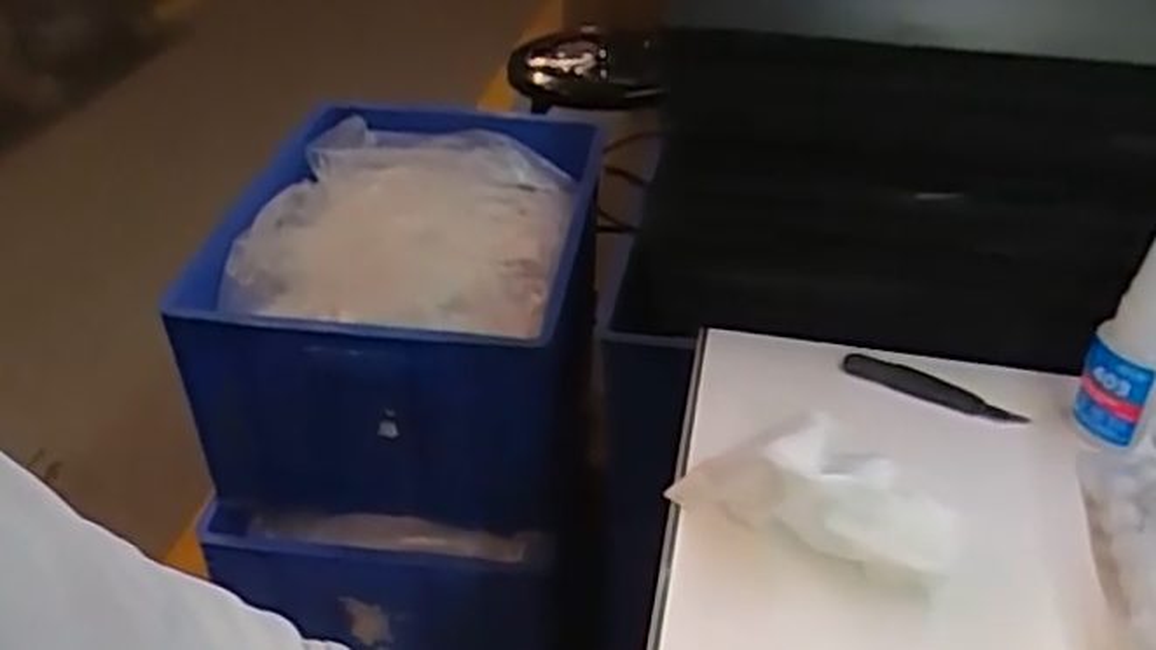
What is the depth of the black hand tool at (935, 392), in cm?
49.8
